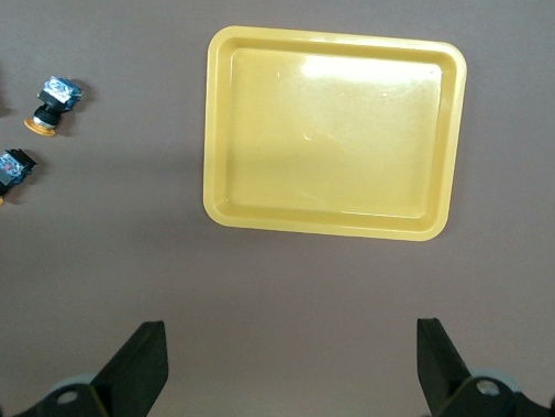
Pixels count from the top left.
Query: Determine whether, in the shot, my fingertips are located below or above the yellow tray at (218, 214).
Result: Below.
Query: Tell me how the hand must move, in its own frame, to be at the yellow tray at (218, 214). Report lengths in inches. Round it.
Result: 5 left, 2 down and 16 forward
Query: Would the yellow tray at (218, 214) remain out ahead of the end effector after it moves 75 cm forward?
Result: No.
